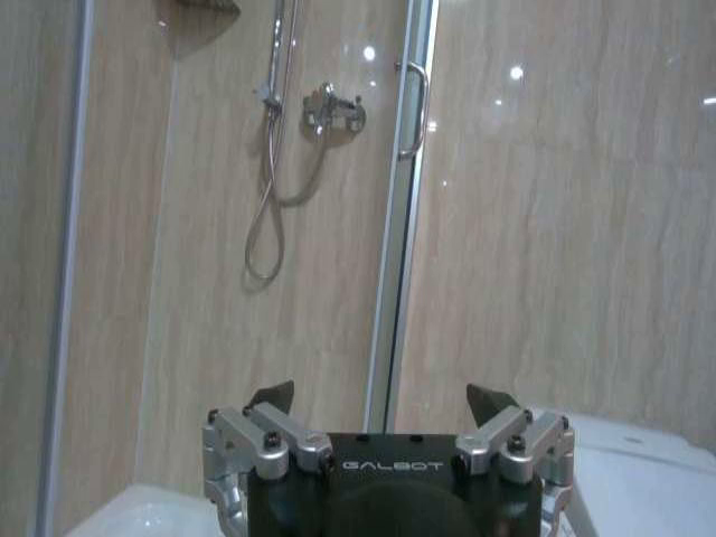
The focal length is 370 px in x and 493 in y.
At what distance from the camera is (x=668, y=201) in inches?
44.87

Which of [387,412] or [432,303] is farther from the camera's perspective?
[432,303]

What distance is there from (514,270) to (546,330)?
0.572ft

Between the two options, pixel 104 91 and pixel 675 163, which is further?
pixel 675 163

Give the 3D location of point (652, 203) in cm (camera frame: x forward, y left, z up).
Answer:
(114.3, -90.4, 15.3)

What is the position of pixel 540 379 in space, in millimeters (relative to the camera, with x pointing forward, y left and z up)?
(1152, -559, -263)

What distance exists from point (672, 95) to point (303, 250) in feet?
3.992

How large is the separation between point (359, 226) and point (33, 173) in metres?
0.832

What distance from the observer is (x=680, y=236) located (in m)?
1.134

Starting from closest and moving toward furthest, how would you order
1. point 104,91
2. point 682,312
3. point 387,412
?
1. point 387,412
2. point 104,91
3. point 682,312

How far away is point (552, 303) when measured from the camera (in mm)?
1157

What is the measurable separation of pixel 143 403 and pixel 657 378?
1.661 m

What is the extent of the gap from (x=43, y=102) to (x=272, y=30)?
0.664 m

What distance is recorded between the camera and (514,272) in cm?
116.8

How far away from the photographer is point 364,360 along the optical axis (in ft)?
3.921

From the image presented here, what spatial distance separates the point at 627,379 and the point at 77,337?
160.3 cm

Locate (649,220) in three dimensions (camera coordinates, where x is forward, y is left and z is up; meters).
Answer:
(1.143, -0.894, 0.111)

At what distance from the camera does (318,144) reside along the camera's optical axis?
1.220 meters

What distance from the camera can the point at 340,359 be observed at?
1.201 metres

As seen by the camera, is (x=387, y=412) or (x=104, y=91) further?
(x=104, y=91)

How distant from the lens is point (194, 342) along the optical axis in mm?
1230

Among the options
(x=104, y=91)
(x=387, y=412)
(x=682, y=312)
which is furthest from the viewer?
(x=682, y=312)

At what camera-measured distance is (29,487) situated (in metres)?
0.894
